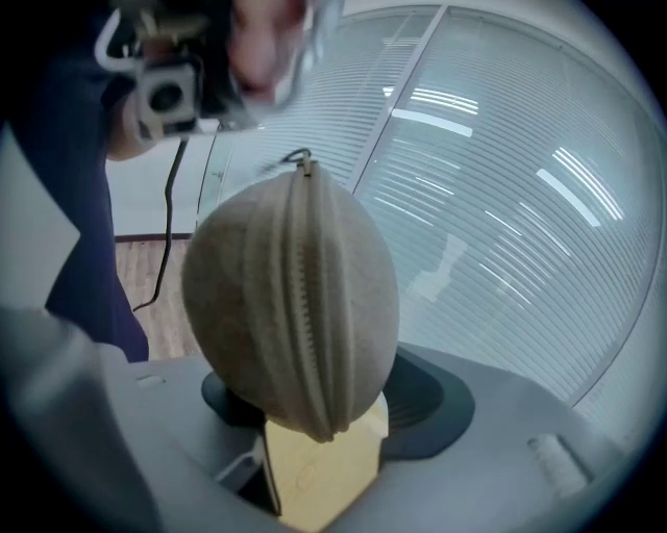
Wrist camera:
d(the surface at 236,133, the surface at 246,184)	28 inches
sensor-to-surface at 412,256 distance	16 inches
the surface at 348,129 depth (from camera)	18 inches
